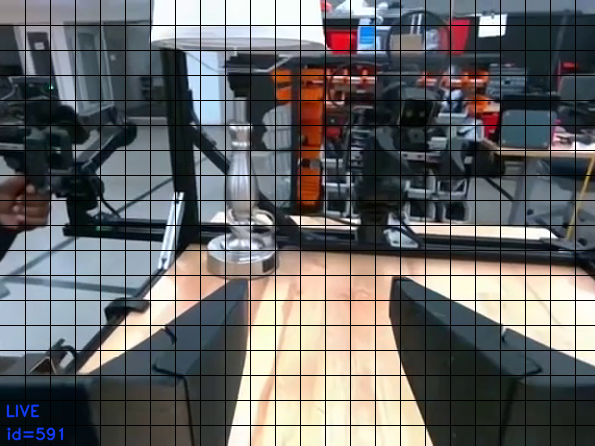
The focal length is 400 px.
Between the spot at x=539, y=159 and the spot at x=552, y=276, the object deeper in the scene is the spot at x=539, y=159.
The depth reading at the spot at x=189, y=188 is 29 in.
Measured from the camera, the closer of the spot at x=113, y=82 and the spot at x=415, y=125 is the spot at x=415, y=125.
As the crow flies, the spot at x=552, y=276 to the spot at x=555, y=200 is 114 in.
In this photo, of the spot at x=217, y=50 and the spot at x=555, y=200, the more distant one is the spot at x=555, y=200.
